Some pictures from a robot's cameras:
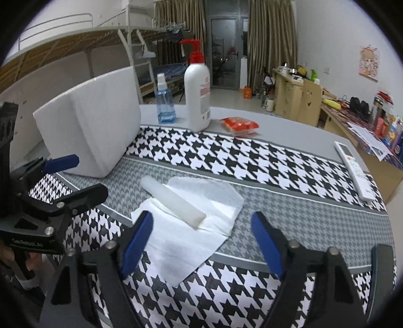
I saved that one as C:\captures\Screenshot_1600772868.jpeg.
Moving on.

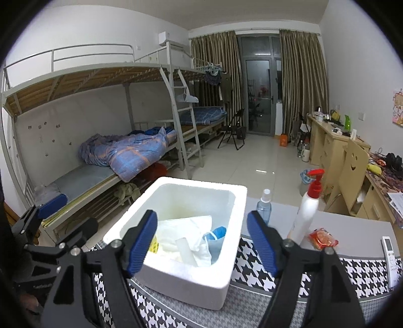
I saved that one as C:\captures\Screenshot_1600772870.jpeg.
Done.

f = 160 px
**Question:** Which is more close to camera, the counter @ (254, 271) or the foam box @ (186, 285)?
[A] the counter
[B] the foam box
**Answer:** [B] the foam box

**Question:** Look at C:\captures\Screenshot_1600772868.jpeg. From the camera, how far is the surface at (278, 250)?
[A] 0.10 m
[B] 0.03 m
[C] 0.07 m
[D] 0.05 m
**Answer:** [C] 0.07 m

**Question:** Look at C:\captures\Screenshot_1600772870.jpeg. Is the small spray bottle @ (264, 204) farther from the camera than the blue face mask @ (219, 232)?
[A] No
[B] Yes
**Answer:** [B] Yes

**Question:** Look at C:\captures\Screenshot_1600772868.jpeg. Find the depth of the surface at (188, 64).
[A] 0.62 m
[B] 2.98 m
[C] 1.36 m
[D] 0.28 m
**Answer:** [B] 2.98 m

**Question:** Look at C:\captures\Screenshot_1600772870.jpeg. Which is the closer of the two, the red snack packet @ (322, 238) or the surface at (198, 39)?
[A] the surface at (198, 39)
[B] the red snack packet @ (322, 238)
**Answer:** [B] the red snack packet @ (322, 238)

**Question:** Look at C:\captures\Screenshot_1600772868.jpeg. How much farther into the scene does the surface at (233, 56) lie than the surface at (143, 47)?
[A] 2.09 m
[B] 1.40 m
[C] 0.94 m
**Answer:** [B] 1.40 m

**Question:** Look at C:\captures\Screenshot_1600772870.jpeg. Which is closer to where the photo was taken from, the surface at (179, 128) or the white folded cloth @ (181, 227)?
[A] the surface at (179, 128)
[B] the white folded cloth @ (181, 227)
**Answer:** [B] the white folded cloth @ (181, 227)

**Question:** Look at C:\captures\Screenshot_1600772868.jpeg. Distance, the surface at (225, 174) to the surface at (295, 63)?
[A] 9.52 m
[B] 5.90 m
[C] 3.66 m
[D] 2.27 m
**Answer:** [C] 3.66 m

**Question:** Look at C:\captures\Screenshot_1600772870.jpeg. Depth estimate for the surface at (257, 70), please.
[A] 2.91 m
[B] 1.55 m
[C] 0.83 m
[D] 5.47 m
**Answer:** [A] 2.91 m

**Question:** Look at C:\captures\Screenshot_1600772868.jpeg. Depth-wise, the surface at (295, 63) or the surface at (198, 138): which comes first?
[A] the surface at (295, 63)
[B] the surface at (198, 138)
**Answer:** [B] the surface at (198, 138)

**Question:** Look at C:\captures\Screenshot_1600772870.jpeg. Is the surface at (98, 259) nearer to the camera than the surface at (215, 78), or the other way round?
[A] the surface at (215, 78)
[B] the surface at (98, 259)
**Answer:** [B] the surface at (98, 259)

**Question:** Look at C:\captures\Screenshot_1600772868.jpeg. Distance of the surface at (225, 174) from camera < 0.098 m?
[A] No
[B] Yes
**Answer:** [A] No

